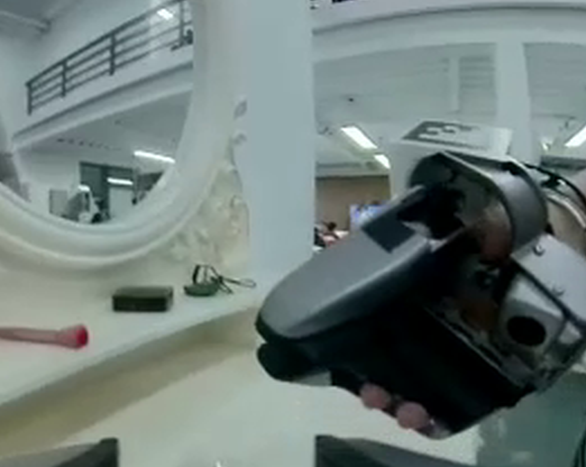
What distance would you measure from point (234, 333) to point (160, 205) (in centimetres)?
24.2

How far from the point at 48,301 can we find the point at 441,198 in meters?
0.36

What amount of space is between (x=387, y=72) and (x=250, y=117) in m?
2.81

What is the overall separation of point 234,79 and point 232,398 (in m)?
0.53

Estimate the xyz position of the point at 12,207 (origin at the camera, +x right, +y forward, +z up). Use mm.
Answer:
(-252, 243, 30)

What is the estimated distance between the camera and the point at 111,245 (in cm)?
35.0

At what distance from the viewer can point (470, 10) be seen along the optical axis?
2.27 meters

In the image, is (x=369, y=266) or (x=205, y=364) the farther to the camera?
(x=205, y=364)

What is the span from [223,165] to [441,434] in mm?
516

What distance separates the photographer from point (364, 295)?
126mm

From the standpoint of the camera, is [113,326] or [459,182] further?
[113,326]

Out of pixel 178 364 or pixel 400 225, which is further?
pixel 178 364

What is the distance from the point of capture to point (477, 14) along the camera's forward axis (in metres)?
2.26

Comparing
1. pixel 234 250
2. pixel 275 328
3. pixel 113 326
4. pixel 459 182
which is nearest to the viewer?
pixel 275 328

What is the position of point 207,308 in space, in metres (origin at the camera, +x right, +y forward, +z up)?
(-0.100, 0.386, -0.090)

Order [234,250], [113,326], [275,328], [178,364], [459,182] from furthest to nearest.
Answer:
[234,250]
[178,364]
[113,326]
[459,182]
[275,328]

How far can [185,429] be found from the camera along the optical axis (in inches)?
11.68

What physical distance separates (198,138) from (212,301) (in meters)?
0.29

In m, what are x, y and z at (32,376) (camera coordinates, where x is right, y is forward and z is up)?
(-0.173, 0.172, -0.096)

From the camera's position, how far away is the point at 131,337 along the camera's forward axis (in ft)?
0.88

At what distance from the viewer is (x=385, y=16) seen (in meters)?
2.49

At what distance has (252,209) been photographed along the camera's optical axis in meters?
0.68

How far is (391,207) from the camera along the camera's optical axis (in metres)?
0.16
